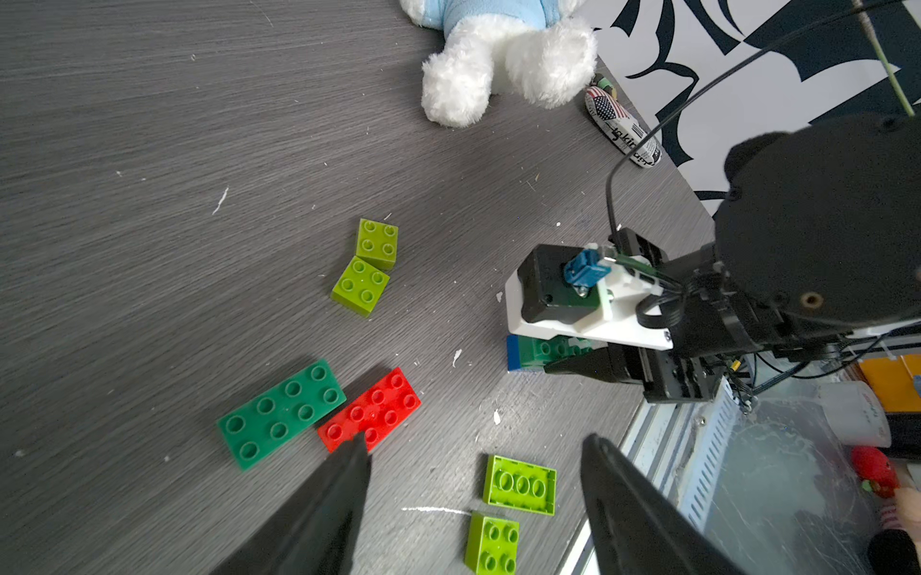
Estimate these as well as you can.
- Relative to my gripper, is the teddy bear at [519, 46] on the left or the right?
- Right
- How far forward must the end effector still travel before its fingertips draw even with the teddy bear?
- 0.333 m
- Based on the hand-eye camera, up or down to aim at the teddy bear?
- Up
